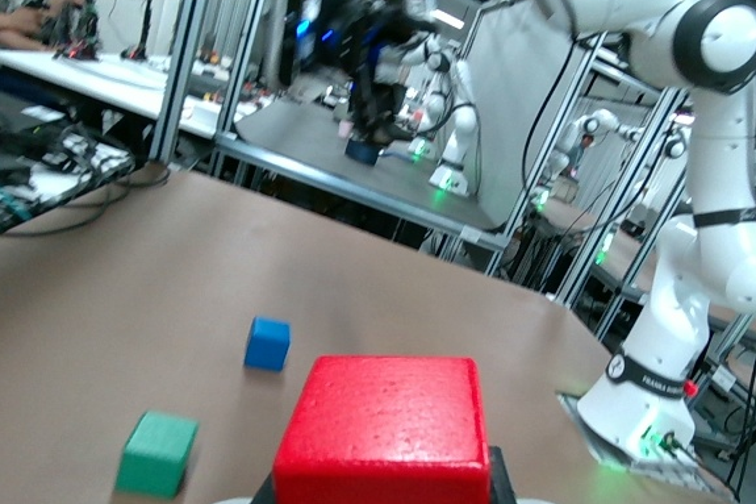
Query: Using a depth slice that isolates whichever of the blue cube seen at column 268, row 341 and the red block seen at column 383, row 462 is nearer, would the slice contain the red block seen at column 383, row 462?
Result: Yes.
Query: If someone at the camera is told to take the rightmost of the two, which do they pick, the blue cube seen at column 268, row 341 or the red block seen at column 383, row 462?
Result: The red block.
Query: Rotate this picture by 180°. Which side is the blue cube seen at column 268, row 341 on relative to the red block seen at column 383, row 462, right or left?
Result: Right.
